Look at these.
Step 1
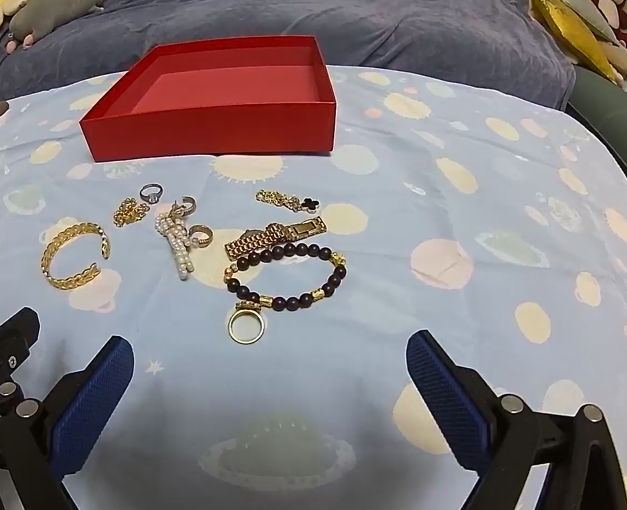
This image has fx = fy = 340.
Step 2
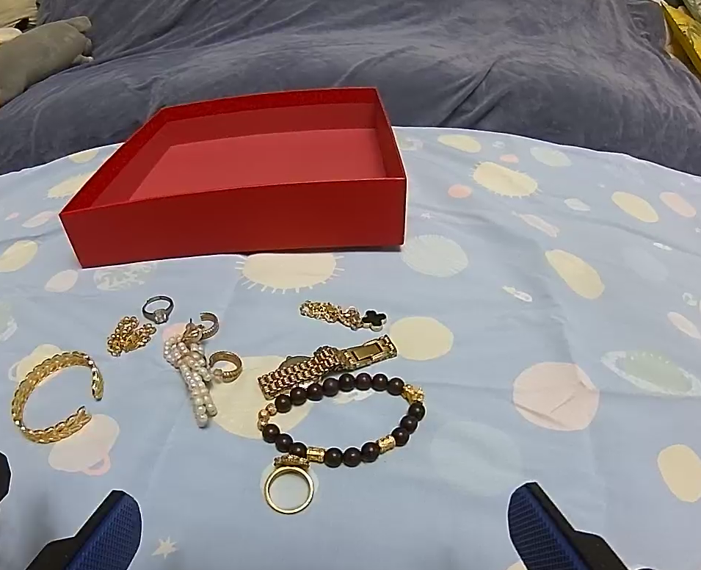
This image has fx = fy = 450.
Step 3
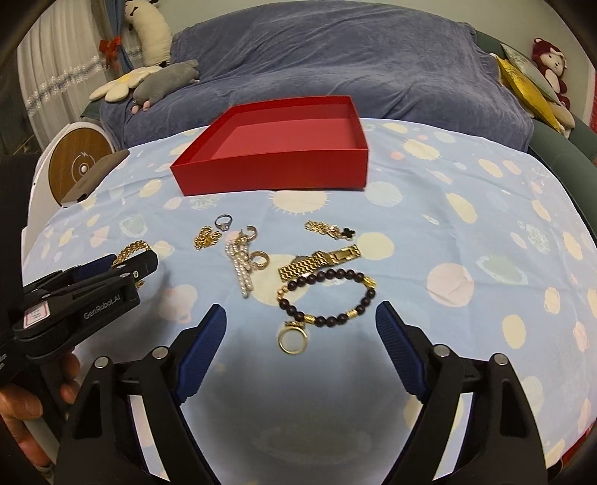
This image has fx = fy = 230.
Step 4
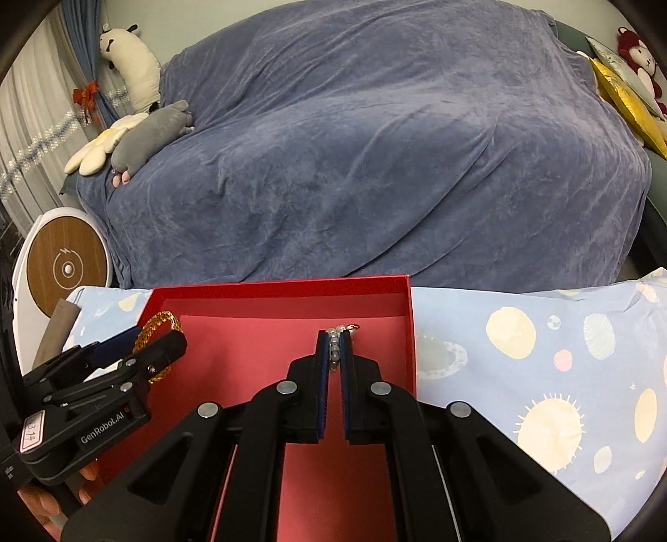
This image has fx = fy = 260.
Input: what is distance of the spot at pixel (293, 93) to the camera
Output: around 732 mm
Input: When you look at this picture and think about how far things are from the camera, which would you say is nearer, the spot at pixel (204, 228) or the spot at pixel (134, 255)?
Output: the spot at pixel (204, 228)
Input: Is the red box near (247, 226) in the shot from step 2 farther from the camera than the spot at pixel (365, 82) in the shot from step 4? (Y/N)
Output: N
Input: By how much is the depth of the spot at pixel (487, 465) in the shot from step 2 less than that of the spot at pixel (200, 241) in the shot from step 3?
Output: 43 mm
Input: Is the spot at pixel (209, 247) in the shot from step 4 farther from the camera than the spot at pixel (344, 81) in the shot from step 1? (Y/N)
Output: Y
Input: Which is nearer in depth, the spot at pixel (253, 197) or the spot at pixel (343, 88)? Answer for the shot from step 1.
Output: the spot at pixel (253, 197)
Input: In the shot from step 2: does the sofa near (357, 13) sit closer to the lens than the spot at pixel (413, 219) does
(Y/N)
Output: N
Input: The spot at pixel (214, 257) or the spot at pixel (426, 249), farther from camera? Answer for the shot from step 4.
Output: the spot at pixel (214, 257)
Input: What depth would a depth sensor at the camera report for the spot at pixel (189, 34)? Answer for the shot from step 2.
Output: around 1107 mm
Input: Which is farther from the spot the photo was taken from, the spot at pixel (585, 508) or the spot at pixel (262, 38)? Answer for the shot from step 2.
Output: the spot at pixel (262, 38)
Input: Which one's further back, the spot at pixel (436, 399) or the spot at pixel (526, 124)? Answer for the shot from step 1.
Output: the spot at pixel (526, 124)
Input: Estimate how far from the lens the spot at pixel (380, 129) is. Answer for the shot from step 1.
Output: around 330 mm
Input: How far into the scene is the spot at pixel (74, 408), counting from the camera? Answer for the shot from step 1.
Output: around 62 mm
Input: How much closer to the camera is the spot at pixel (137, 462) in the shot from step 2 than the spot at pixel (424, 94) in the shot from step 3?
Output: 463 mm
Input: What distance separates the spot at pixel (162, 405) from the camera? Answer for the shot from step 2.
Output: around 203 mm
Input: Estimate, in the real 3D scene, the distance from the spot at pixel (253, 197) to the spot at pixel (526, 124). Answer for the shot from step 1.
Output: around 420 mm
